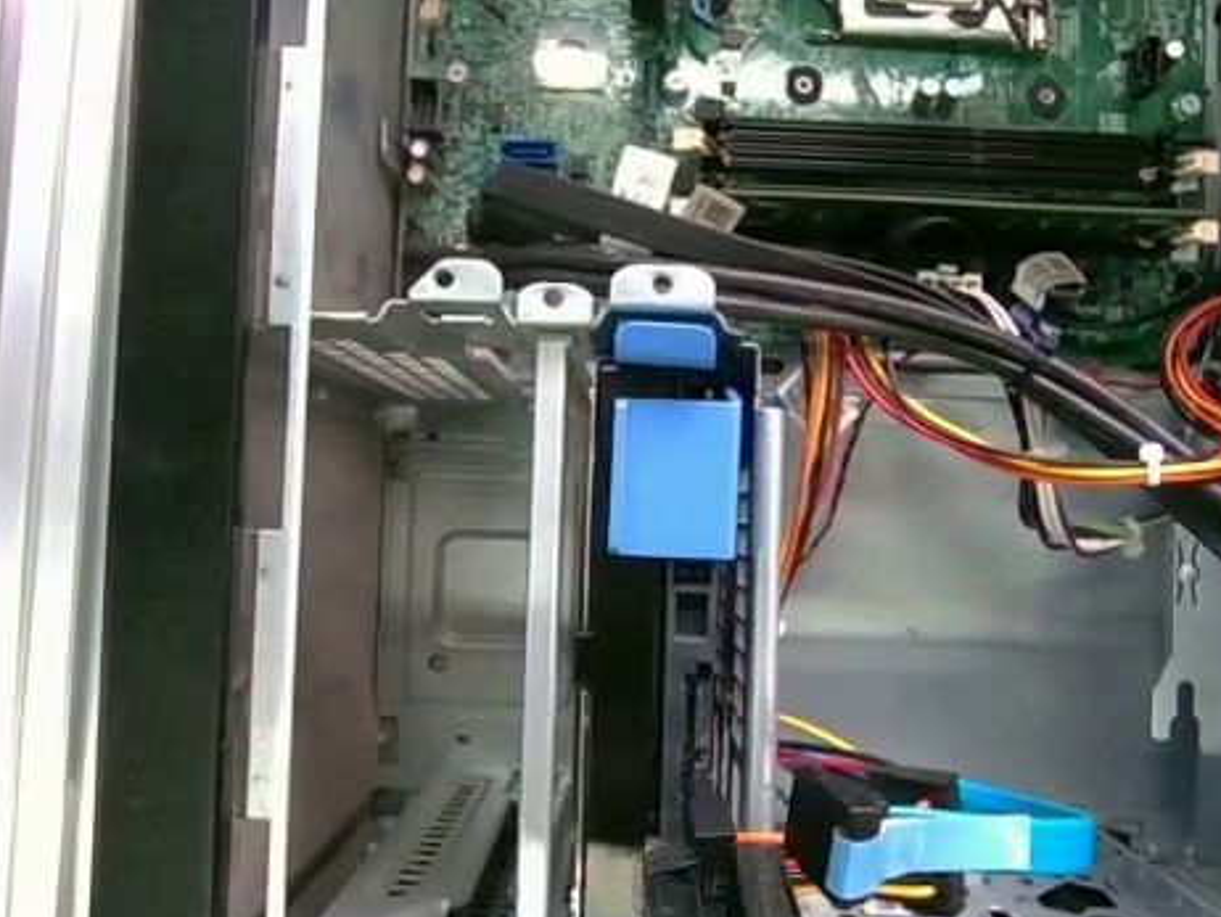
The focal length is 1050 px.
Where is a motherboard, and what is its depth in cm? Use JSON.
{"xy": [902, 40], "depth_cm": 31.5}
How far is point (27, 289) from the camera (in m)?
0.331
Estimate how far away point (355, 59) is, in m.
0.263
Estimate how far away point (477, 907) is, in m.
0.212
